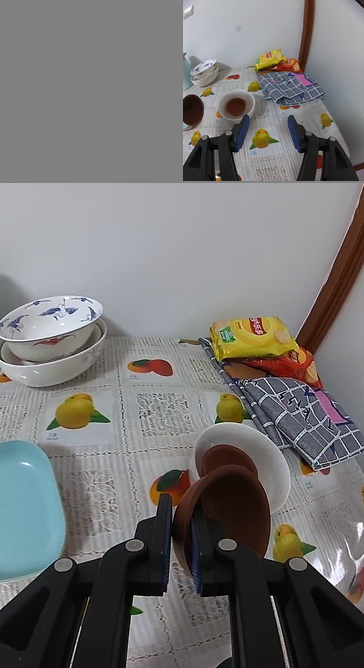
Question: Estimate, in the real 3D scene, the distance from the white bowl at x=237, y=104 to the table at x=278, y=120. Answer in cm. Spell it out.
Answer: Fifteen centimetres

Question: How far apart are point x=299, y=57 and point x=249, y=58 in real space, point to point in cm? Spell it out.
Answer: Thirty-eight centimetres

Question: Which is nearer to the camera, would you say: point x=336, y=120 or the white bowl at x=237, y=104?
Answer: The white bowl at x=237, y=104

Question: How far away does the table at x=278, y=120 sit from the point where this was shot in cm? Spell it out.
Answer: Twenty-eight centimetres

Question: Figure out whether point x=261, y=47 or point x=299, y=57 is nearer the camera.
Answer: Point x=261, y=47

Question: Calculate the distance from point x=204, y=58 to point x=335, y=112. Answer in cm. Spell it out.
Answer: Eighty-nine centimetres

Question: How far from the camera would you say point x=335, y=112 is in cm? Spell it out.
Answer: Thirty-eight centimetres

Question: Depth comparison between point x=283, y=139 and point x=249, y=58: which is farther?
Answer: Point x=249, y=58

